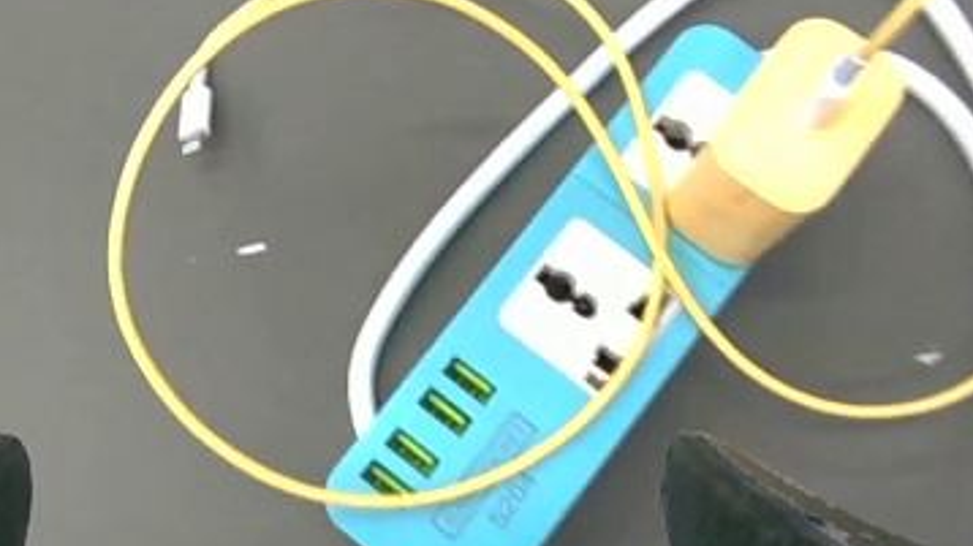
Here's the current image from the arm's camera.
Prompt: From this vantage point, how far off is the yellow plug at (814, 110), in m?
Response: It's 0.212 m away.

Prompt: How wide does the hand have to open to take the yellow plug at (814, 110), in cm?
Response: Just about 2.8 cm.

